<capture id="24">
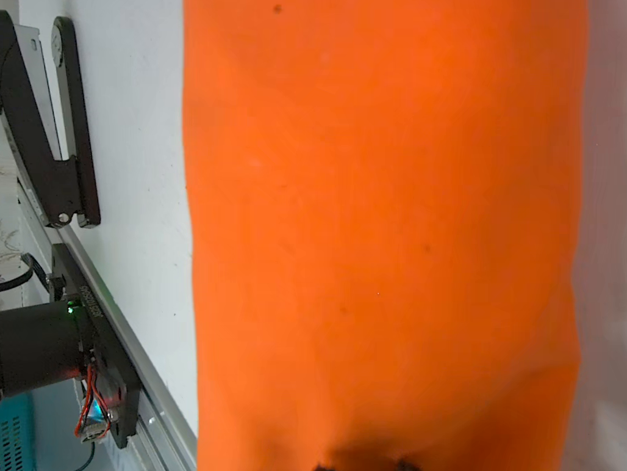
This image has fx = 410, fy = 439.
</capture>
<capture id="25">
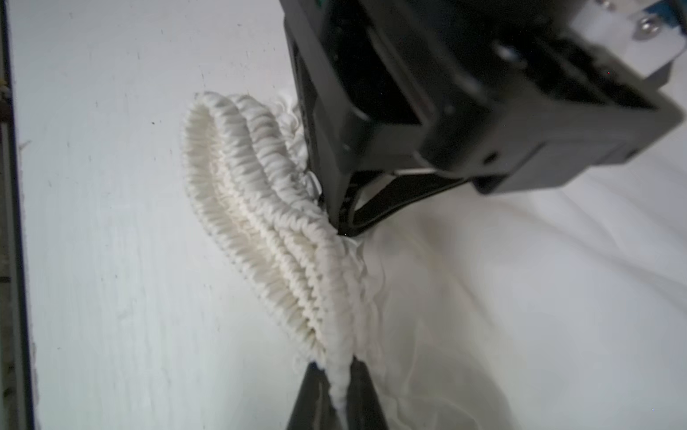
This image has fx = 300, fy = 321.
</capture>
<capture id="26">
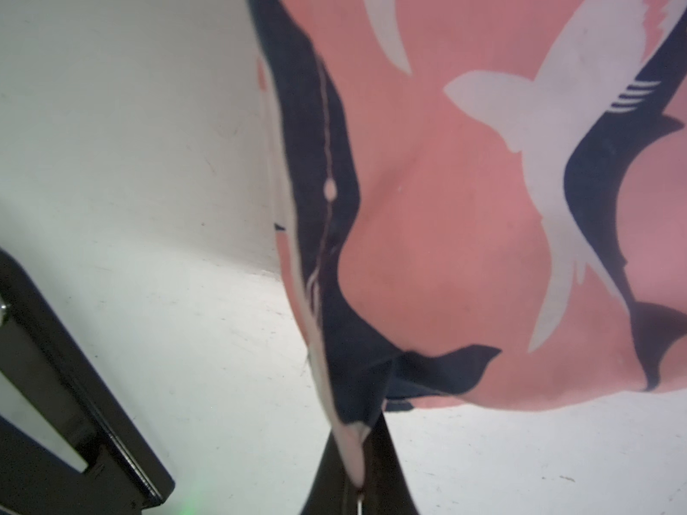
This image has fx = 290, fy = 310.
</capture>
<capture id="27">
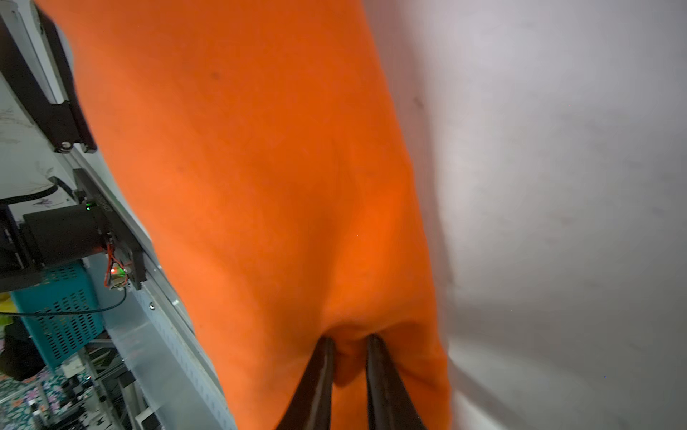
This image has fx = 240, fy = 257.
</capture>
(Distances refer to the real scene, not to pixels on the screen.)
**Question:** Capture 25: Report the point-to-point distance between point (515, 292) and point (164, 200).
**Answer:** 19.3 cm

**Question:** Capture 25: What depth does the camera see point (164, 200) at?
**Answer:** 13.4 cm

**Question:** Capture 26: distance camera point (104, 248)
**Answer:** 13.2 cm

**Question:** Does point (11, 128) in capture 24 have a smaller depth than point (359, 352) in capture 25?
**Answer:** no

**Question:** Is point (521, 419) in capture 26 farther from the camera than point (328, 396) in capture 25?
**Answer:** yes

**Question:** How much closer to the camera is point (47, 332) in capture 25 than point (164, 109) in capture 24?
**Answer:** 11.7 cm

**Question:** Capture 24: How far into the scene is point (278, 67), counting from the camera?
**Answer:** 8.4 cm

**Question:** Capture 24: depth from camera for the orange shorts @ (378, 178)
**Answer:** 7.5 cm

